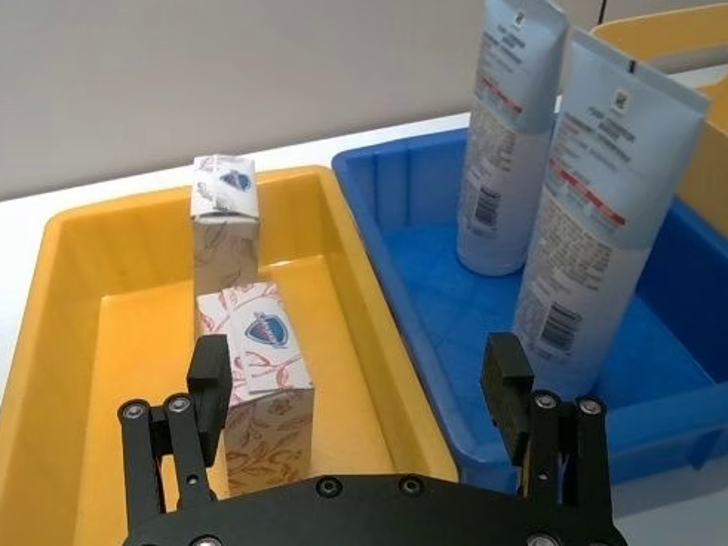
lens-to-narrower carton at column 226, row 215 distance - 24.4 cm
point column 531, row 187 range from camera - 32.6 cm
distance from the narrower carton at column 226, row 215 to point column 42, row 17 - 24.8 cm
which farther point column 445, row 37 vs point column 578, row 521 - point column 445, row 37
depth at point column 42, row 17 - 37.5 cm
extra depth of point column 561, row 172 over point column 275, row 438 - 3.6 cm
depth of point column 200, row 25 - 41.7 cm
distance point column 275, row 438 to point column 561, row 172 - 16.0 cm
